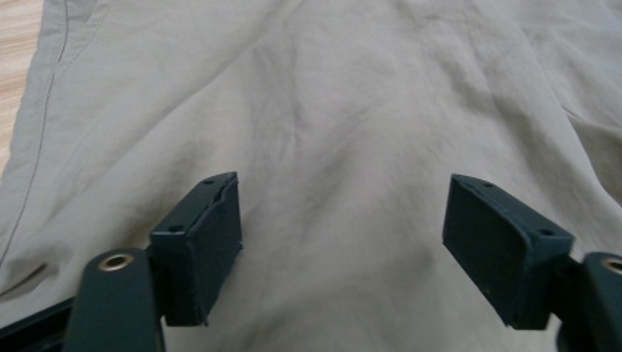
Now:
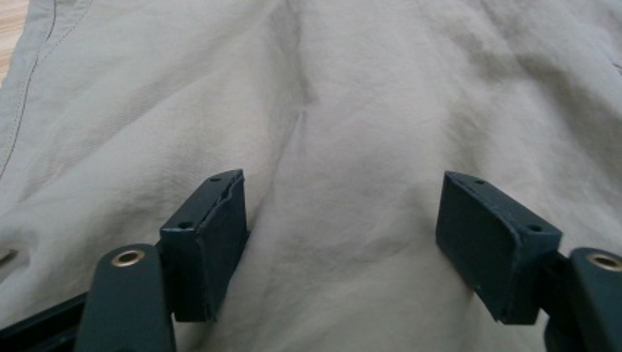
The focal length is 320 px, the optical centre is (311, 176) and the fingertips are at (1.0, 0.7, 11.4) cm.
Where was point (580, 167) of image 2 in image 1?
[533, 198]
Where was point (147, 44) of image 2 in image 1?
[156, 65]
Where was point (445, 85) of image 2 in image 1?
[429, 107]
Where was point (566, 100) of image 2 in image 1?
[528, 141]
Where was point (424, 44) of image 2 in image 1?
[414, 66]
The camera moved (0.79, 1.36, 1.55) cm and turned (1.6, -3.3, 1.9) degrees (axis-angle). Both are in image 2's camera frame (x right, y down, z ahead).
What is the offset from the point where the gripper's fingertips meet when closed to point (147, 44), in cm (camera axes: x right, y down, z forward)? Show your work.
In image 1: (156, 65)
Lens distortion: small
Without the rotation = (156, 65) rotated by (-1.6, 3.3, -1.9) degrees = (176, 82)
Disparity in y = 82 − 44 = 38 px
Pixels from centre = 82 − 176 = -94 px
Depth = (focal length × move down − pixels from centre × move ahead) ÷ disparity = (320 × 1.36 − (-94) × 1.55) ÷ 38 = (435.2 − (-145.7)) ÷ 38 = 580.9 ÷ 38 = 15.3 cm
Right of the camera = (x − centre x) × depth ÷ focal length = (147 − 311) × 15.3 ÷ 320 = -7.8 cm
Down from the camera = (y − centre y) × depth ÷ focal length = (44 − 176) × 15.3 ÷ 320 = -6.3 cm
Offset = (right, down, depth) − fingertips = (-7.8, -6.3, 15.3) − (1.0, 0.7, 11.4) = (-8.8, -7.0, 3.9) cm
Between the fingers? no
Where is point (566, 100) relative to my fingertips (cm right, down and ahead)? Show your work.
In image 1: (528, 141)
Lens distortion: small
Without the rotation = (528, 141) rotated by (-1.6, 3.3, -1.9) degrees = (554, 141)
Disparity in y = 141 − 100 = 41 px
Pixels from centre = 141 − 176 = -35 px
Depth = (focal length × move down − pixels from centre × move ahead) ÷ disparity = (320 × 1.36 − (-35) × 1.55) ÷ 41 = (435.2 − (-54.25)) ÷ 41 = 489.45 ÷ 41 = 11.9 cm
Right of the camera = (x − centre x) × depth ÷ focal length = (566 − 311) × 11.9 ÷ 320 = 9.5 cm
Down from the camera = (y − centre y) × depth ÷ focal length = (100 − 176) × 11.9 ÷ 320 = -2.8 cm
Offset = (right, down, depth) − fingertips = (9.5, -2.8, 11.9) − (1.0, 0.7, 11.4) = (8.5, -3.5, 0.5) cm
Between the fingers? no
